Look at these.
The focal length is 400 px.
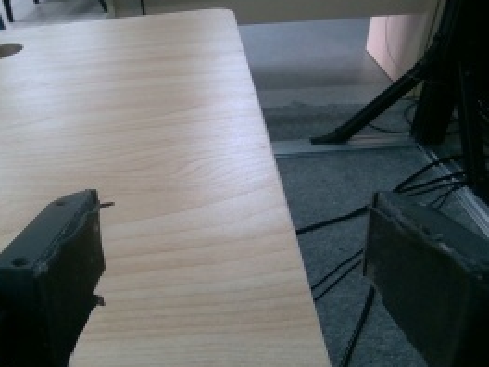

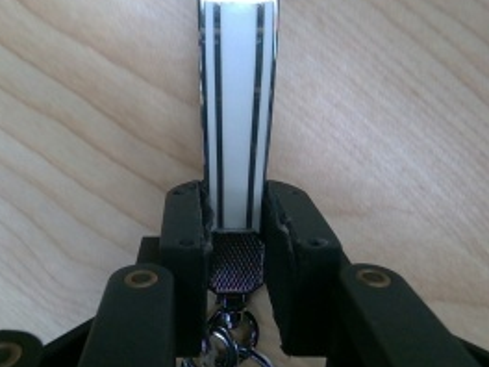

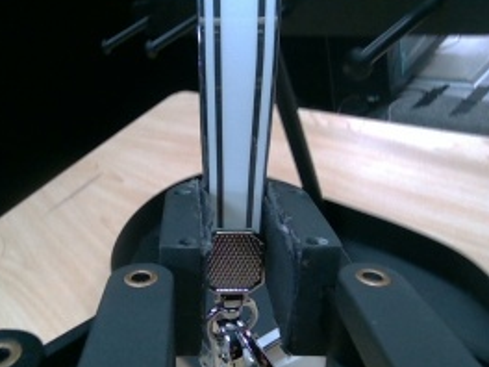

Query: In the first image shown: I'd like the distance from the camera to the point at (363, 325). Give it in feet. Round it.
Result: 3
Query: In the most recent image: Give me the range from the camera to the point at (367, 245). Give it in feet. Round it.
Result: 1
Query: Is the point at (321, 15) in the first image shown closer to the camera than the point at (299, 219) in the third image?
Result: No.
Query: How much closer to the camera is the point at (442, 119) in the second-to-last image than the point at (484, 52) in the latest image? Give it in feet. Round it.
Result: 5
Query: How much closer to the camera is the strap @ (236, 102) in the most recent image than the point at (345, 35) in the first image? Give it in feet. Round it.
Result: 7
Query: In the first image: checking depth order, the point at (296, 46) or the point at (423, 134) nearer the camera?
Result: point at (423, 134)
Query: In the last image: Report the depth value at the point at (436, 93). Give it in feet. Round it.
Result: 5
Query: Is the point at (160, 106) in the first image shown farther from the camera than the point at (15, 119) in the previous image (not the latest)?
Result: Yes.
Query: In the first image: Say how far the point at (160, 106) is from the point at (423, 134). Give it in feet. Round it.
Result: 4
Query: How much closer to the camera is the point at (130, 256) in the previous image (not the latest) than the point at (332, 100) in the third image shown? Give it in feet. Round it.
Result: 5
